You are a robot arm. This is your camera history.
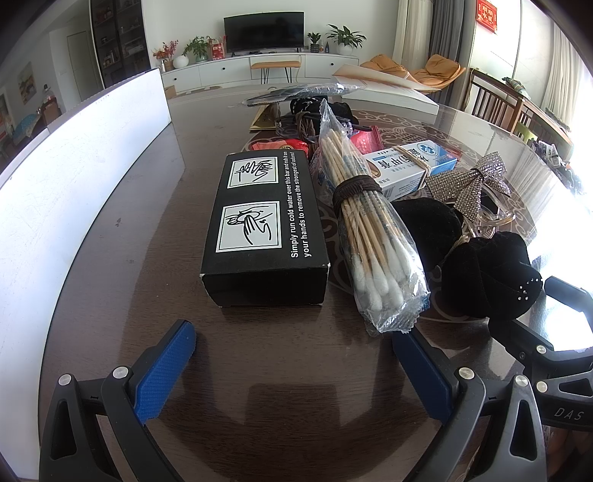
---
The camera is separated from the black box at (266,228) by 10 centimeters.
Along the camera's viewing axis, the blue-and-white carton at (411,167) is 16 centimeters out.
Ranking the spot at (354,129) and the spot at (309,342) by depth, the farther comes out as the spot at (354,129).
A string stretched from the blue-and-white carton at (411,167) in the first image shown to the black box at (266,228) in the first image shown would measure 13 centimeters.
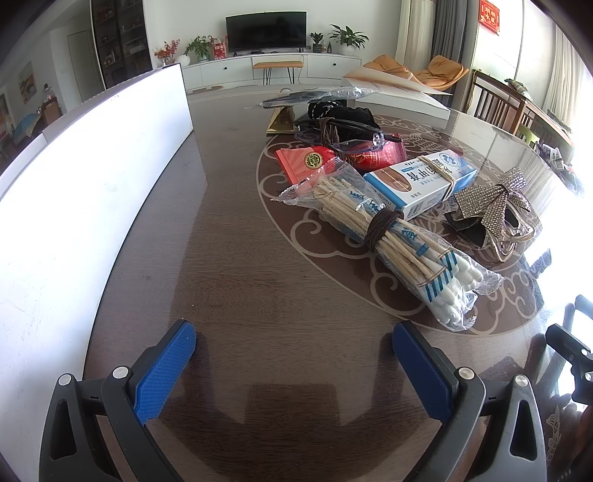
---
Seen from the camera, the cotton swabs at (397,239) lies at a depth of 12 centimeters.
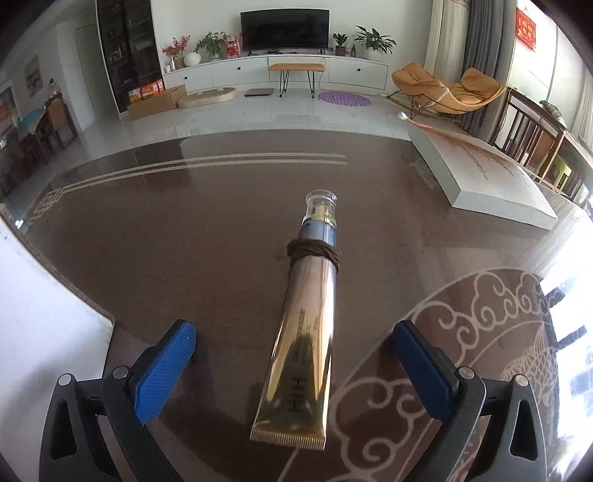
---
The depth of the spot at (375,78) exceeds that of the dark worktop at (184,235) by 180 centimeters.
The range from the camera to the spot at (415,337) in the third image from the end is 8 centimeters.
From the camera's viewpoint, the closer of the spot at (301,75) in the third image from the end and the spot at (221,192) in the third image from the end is the spot at (221,192) in the third image from the end.
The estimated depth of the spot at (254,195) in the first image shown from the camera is 12 centimeters.
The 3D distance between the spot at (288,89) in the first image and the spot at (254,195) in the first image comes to 16 centimeters.
